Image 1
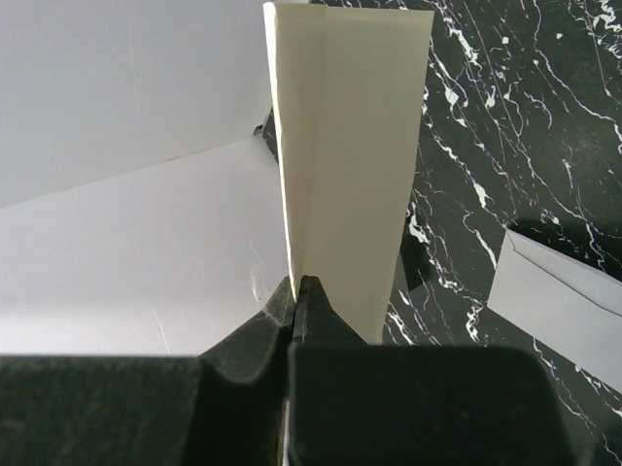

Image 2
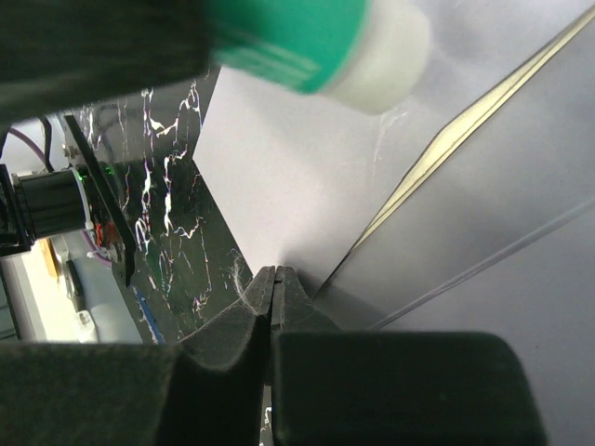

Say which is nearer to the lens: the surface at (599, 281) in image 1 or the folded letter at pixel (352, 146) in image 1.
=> folded letter at pixel (352, 146) in image 1
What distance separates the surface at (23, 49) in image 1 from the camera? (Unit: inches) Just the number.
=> 19.5
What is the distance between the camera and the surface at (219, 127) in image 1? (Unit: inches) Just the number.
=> 32.5
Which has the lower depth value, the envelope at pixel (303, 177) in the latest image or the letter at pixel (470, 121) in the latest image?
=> letter
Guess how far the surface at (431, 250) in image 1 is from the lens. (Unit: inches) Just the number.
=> 21.9
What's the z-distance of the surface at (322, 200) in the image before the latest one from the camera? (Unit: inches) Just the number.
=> 5.5
